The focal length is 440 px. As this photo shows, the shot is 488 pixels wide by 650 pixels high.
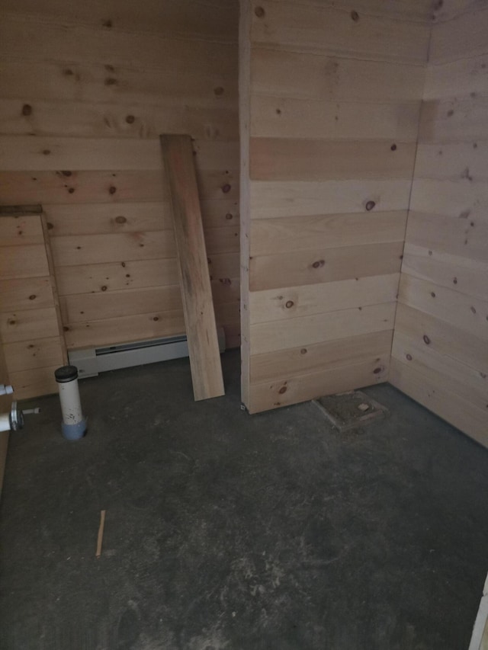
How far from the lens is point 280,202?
1824 mm

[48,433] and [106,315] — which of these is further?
[106,315]

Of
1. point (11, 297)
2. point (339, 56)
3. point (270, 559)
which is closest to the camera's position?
point (270, 559)

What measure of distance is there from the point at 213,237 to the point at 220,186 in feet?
0.95

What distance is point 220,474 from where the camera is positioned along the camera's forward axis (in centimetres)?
178

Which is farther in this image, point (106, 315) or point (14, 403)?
point (106, 315)

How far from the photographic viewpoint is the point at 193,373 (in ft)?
7.49

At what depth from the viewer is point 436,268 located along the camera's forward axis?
200 centimetres

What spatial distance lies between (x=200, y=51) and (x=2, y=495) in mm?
2199

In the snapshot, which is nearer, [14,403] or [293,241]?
[14,403]

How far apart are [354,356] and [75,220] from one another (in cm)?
161

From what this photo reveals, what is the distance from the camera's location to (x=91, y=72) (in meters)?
2.06

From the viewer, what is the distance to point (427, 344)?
2119 mm

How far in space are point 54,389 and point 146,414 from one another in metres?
0.55

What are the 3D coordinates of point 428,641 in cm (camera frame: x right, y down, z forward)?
(50, 86, 119)

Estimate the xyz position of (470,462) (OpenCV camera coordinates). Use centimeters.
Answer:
(95, 58, 185)

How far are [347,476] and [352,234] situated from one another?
1066 mm

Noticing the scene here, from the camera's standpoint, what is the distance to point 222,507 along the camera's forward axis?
1.62m

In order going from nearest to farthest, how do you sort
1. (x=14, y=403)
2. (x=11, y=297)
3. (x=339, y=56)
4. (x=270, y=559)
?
(x=14, y=403) < (x=270, y=559) < (x=339, y=56) < (x=11, y=297)

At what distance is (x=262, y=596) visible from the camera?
1.31m

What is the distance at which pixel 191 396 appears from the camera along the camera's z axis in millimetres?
2330

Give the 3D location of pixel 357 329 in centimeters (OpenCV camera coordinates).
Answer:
(58, 2, 223)

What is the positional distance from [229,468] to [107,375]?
42.4 inches
